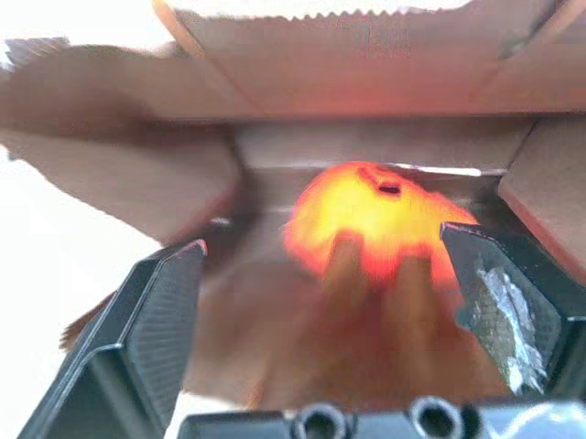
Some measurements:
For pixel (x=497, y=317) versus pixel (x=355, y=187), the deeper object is pixel (x=355, y=187).
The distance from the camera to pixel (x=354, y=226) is 181 mm.
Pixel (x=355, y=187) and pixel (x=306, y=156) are 59 mm apart.
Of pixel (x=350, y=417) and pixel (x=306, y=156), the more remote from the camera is pixel (x=306, y=156).
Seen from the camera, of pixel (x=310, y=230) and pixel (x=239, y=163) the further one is pixel (x=239, y=163).
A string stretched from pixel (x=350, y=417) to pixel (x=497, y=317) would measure 42 mm.
